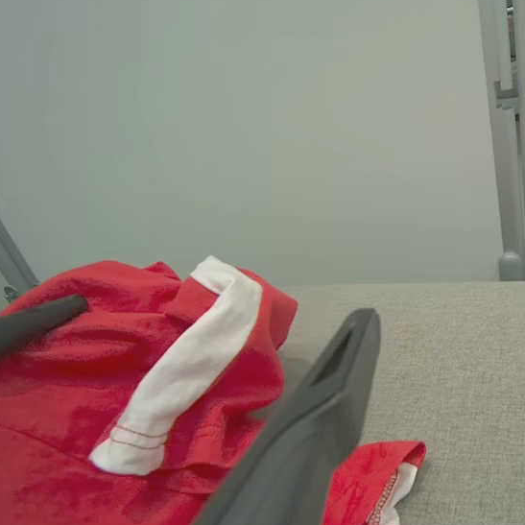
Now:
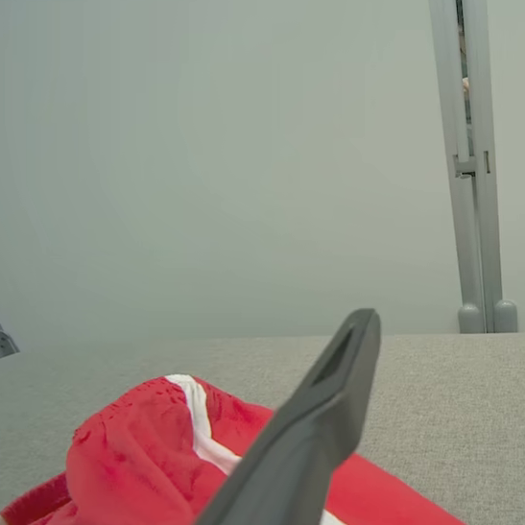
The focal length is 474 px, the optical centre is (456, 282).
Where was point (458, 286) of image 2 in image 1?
[498, 232]
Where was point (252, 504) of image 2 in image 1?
on the gripper
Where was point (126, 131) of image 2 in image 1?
[142, 68]
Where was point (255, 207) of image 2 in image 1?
[281, 149]
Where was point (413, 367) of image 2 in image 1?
[456, 317]
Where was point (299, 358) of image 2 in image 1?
[330, 308]
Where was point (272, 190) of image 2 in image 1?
[297, 130]
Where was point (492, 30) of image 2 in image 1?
out of view
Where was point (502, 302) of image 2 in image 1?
out of view
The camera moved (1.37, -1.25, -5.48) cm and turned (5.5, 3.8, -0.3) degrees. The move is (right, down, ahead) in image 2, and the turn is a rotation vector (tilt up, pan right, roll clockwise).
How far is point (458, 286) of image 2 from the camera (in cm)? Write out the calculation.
Match in image 1: (498, 232)
Lens distortion: small
Corrected for the turn = (498, 232) rotated by (-5.5, -3.8, 0.3) degrees = (466, 278)
Disparity in x = 466 - 458 = 8 px, too small to triangulate
Depth by eye ≈ 79.7 cm
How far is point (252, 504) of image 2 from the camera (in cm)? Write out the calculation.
Match in image 1: it moves with the camera, so can't triangulate
Depth by eye ≈ 6.4 cm
